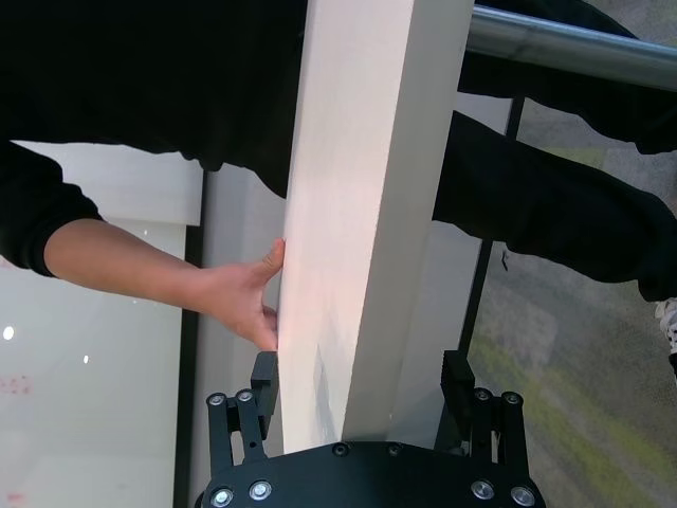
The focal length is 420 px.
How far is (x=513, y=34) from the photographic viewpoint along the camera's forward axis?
28.3cm

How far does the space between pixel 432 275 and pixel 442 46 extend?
1537 mm

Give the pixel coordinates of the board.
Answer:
(360,213)

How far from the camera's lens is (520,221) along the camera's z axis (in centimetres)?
63.3

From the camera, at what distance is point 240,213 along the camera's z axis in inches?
52.97

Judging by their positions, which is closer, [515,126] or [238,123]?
[238,123]

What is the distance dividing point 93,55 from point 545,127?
1.233m

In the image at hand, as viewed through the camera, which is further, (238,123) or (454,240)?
(454,240)

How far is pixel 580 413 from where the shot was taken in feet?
3.438

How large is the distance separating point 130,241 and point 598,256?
0.688 meters

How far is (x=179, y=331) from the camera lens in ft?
4.672

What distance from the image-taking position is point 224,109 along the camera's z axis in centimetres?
55.7

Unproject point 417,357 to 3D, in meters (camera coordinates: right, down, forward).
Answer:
(0.338, 0.399, 1.674)

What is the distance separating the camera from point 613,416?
950 millimetres

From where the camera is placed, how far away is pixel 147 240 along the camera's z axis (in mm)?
1319

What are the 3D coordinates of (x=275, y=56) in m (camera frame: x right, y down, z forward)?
(-0.075, -0.260, 0.533)

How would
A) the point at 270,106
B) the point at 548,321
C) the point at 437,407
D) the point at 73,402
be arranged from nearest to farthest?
the point at 270,106
the point at 548,321
the point at 73,402
the point at 437,407

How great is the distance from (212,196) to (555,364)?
1134mm
